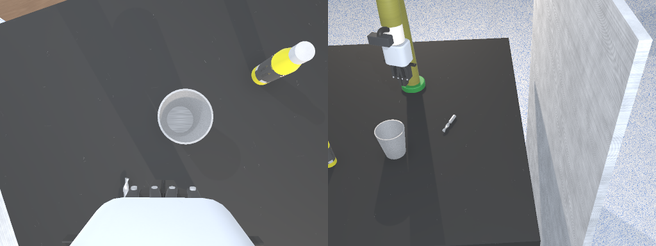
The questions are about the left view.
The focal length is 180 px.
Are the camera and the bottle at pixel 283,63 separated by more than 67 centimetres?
No.
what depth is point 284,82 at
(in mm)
376 millimetres.
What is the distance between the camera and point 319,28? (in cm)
38.0 centimetres.
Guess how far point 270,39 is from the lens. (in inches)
14.9 inches.
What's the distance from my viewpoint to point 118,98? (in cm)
37.4 centimetres.
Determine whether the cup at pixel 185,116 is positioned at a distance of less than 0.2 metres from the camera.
No.
